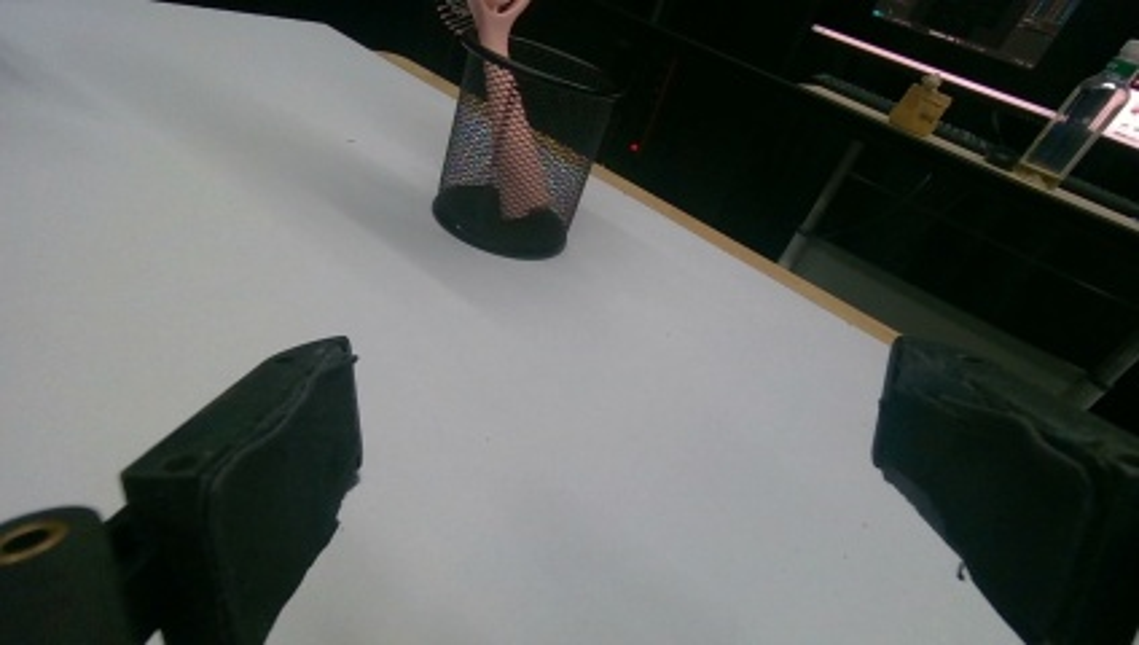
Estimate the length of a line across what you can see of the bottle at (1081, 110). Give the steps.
Real size ≈ 7.7 cm
Opposite edges: (1067, 98), (1102, 127)
Apparent size = √((1102 - 1067)² + (127 - 98)²) = 45 px
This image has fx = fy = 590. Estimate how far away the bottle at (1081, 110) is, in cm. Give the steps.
Depth = focal length · real size / apparent size = 590 · 7.7 / 45 = 101.0 cm
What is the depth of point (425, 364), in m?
0.23
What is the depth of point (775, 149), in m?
1.62
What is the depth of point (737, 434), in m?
0.26
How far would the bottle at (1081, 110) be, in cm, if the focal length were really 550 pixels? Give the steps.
Depth = focal length · real size / apparent size = 550 · 7.7 / 45 = 94.1 cm
